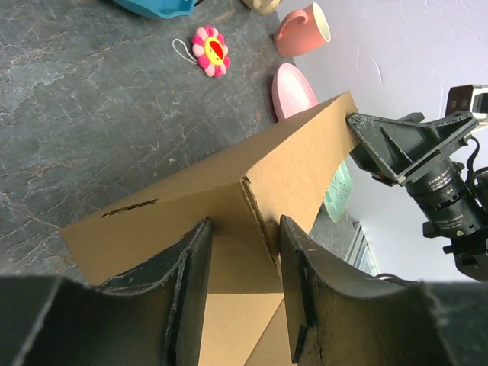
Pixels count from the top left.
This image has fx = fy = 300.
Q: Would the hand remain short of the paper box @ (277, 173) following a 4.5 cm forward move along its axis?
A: Nope.
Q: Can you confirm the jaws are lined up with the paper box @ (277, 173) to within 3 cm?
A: Yep.
